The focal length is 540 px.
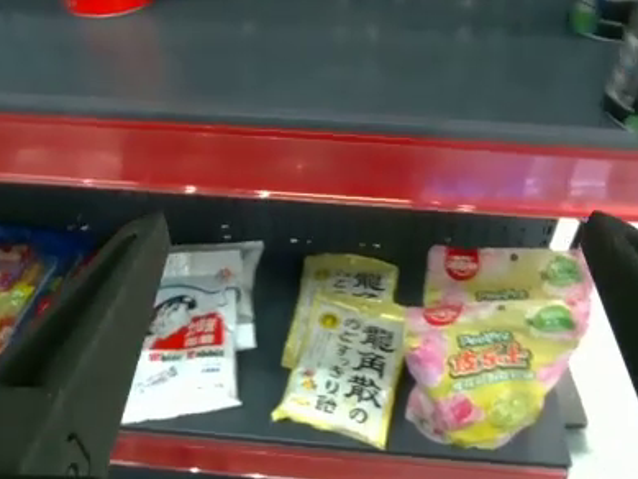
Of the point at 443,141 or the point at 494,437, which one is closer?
the point at 443,141

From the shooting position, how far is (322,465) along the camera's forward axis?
0.601 metres

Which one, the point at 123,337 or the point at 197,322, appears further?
the point at 197,322

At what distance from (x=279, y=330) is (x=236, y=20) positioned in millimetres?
404

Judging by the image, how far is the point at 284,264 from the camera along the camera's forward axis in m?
0.768

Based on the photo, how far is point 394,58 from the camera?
351 mm

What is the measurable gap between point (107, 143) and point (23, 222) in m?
0.609

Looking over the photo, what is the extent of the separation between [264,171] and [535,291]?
0.330 metres

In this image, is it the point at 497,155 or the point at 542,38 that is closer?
the point at 497,155

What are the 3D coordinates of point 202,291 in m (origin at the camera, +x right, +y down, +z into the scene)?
(-0.146, 0.066, 0.686)

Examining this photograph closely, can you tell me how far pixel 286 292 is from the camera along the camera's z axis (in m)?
0.737

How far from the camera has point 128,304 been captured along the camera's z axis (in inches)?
4.00

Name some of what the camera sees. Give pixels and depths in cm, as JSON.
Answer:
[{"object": "packets", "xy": [358, 364], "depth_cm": 63.6}]

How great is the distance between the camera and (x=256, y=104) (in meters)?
0.306

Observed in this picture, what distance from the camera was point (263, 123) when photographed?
293 millimetres

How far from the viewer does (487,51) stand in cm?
35.7

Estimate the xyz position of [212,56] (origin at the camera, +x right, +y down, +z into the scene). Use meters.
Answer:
(-0.069, -0.119, 0.357)

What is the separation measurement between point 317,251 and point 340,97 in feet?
1.557
